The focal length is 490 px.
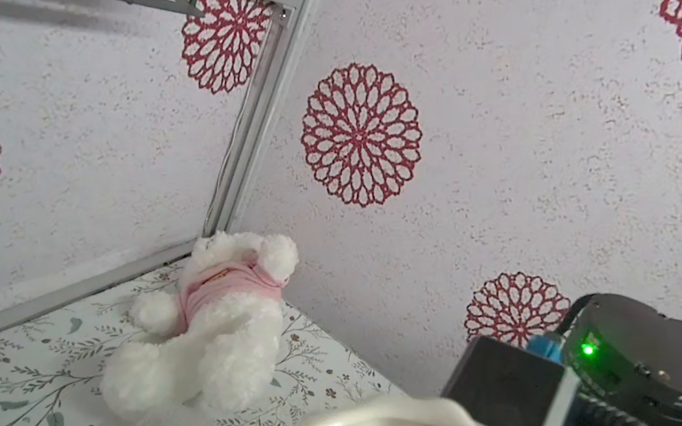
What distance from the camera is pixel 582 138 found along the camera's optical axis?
0.619 meters

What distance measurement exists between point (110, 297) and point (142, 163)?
17.1 centimetres

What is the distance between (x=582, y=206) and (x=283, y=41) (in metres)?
0.495

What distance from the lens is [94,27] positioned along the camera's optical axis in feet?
1.770

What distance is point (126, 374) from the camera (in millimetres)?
504

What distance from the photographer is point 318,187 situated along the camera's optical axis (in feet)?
2.713

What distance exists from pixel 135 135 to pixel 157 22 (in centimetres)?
13.6

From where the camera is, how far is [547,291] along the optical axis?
681 millimetres

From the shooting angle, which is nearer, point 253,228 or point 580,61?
point 580,61

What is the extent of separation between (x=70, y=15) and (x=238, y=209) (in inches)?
16.53

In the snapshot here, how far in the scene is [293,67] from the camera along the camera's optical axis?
79.8 centimetres

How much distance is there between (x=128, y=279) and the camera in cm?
73.9

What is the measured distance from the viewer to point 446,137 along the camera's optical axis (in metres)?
0.708

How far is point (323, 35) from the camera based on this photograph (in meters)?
0.768

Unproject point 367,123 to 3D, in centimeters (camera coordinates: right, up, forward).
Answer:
(4.4, 12.9, 76.3)

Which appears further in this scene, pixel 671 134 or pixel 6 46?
pixel 671 134

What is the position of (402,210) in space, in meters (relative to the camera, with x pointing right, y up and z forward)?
(0.098, 0.003, 0.764)

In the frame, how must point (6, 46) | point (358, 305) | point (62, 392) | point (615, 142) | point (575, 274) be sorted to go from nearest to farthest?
point (6, 46)
point (62, 392)
point (615, 142)
point (575, 274)
point (358, 305)

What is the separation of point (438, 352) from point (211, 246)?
0.387 metres

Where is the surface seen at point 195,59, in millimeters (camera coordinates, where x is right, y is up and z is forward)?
(-188, 188, 678)

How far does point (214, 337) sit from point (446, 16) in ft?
1.631

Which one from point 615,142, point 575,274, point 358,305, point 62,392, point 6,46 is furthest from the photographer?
point 358,305

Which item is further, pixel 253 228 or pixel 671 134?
pixel 253 228
